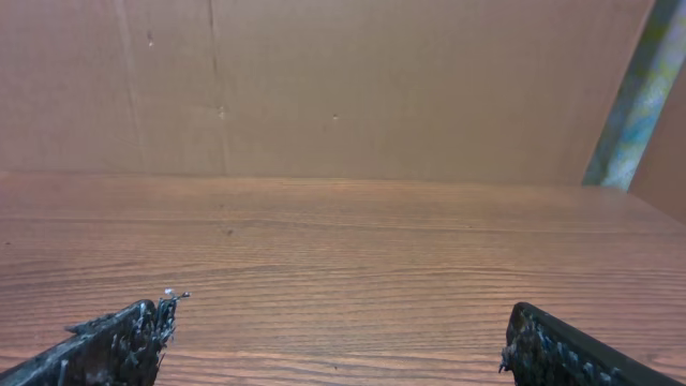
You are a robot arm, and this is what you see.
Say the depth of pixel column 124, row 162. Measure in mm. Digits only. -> 619
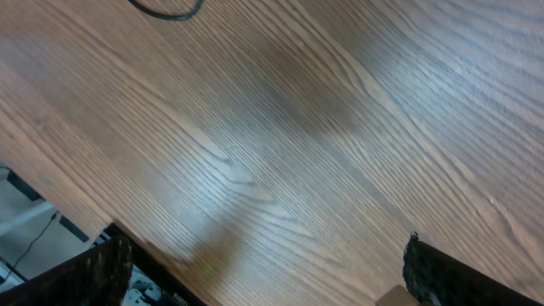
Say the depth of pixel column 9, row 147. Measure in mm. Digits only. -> 388
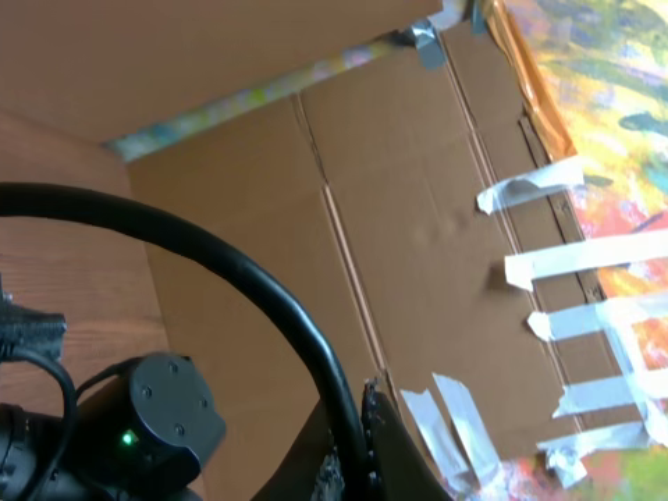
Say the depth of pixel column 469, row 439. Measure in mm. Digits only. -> 819
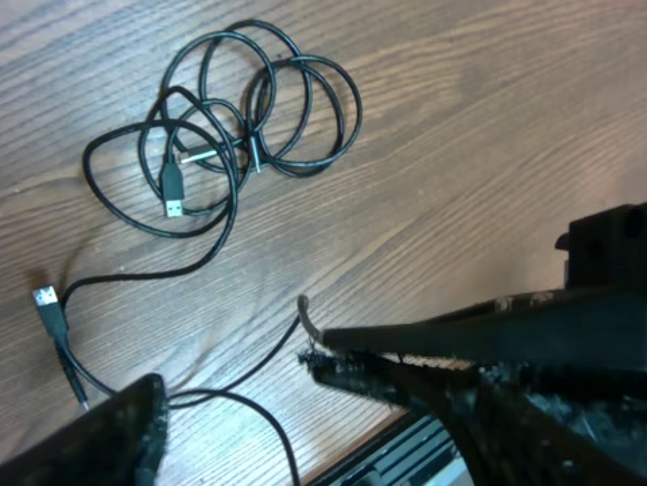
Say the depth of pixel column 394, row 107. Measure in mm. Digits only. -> 418
